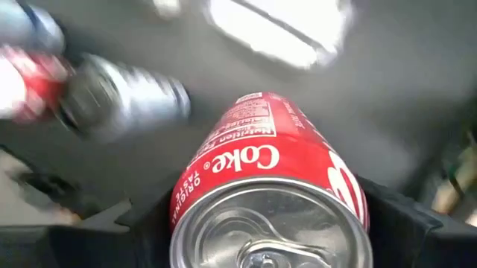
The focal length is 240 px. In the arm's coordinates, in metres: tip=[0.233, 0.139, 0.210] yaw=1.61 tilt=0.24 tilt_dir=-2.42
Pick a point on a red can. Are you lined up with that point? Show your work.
Red can: pixel (272, 201)
Spot straight below the gripper: (262, 176)
Error right in the picture ≈ 0.005 m
Error up in the picture ≈ 0.010 m, after correcting for the viewing angle (in raw pixels, the point is below the landing spot)
Picture right, in the arm's axes = (cos(yaw), sin(yaw)) = (cos(1.61), sin(1.61)) = (-0.039, 0.999)
Picture up, in the arm's axes = (-sin(yaw), cos(yaw)) = (-0.999, -0.039)
Move = error right · picture right + error up · picture up = 0.005 · (-0.039, 0.999) + 0.010 · (-0.999, -0.039) = (-0.010, 0.005) m
New position = tip + move = (0.233, 0.139) + (-0.010, 0.005) = (0.223, 0.144) m
Length of the move = √((-0.010)² + 0.005²) = 0.011 m
Lined up (within 0.02 m)? 0.011 < 0.02, so yes
